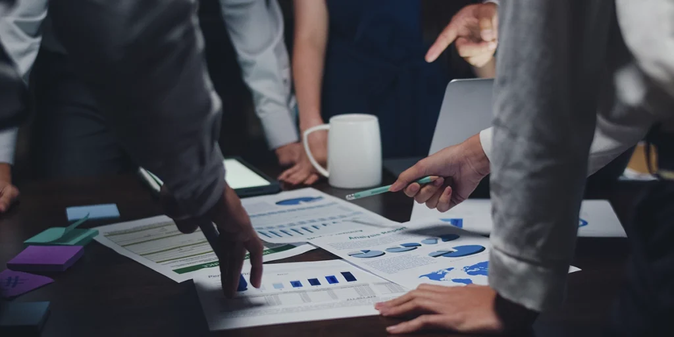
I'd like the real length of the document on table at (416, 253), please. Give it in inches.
11.8 in
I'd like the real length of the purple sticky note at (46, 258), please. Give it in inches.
3.4 in
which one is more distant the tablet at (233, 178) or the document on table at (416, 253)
the tablet
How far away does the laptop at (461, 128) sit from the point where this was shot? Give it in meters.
1.254 m
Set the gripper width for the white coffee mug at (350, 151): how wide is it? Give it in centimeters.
10.5 cm
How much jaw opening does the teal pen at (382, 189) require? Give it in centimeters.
0.8 cm
